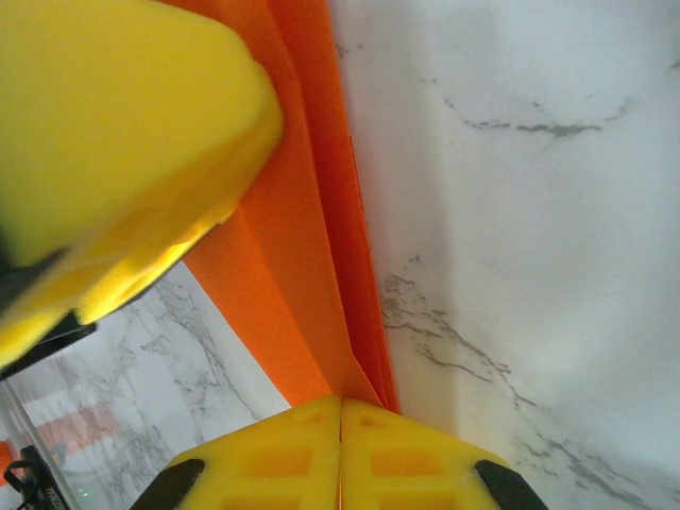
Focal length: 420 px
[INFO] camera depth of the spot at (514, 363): 6.8 cm
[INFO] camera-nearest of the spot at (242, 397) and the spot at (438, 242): the spot at (438, 242)
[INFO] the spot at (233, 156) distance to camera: 6.5 cm
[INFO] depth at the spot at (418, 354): 8.0 cm
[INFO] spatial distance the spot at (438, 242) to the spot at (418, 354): 2.2 cm
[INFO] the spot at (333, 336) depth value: 9.1 cm
